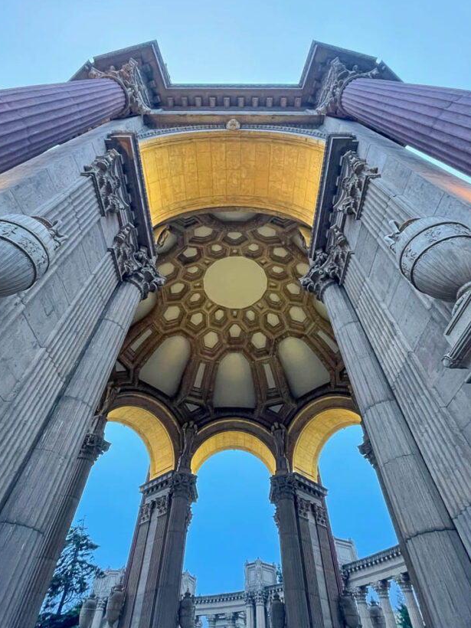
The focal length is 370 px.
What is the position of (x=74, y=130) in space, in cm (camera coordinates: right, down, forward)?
(-374, -428, 834)

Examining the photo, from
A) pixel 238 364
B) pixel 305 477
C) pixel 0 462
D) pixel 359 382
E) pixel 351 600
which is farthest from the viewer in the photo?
pixel 238 364

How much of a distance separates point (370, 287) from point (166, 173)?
8.26 m

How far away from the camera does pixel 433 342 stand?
5096 millimetres

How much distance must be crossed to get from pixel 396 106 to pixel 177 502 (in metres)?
16.6

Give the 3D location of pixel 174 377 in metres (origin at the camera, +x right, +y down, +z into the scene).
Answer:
(-3.53, 3.62, 21.32)

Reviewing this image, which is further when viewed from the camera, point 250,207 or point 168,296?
point 168,296

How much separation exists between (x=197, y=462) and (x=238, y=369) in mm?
5714

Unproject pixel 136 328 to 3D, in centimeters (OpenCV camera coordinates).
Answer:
(-539, 74, 2003)

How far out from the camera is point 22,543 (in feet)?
14.1

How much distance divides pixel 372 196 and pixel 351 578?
28.3 metres

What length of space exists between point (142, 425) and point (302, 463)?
28.6 feet

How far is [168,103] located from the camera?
14.7 meters

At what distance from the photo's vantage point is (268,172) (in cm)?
1288

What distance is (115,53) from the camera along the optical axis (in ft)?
43.1

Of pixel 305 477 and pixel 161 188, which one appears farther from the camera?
pixel 305 477

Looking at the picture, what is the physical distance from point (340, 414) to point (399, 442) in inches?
614

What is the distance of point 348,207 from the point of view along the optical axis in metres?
7.93

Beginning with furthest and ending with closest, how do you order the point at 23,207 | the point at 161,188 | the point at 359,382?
the point at 161,188
the point at 359,382
the point at 23,207

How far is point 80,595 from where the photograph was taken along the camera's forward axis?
1898 cm

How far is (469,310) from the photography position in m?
3.64

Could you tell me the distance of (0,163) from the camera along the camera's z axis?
6069mm

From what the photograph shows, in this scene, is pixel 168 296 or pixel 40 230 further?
pixel 168 296
